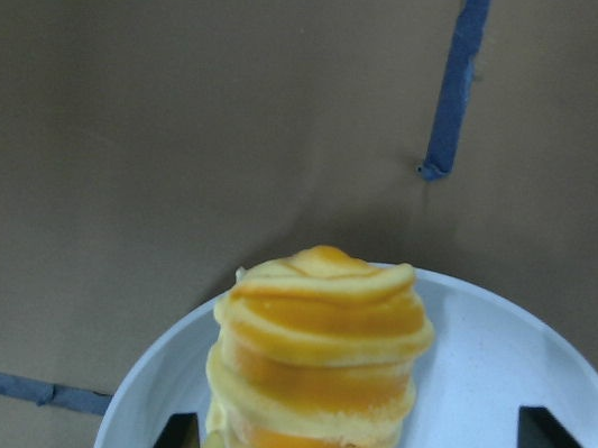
(1) Distance of the spot at pixel (571, 218) from the lens in centimetres? Leave out the unit.
Solution: 18.3
(2) What's the length of the vector from the spot at pixel (161, 316) to the spot at pixel (147, 320) in centimetres? Leave out the unit.
Solution: 0.6
(3) What's the spatial distance between the spot at pixel (66, 79) and the spot at pixel (180, 108) in centimetres? Leave out the unit.
Solution: 4.5
(4) Check: the spot at pixel (161, 316) nearer than 10 centimeters to camera?
Solution: No.
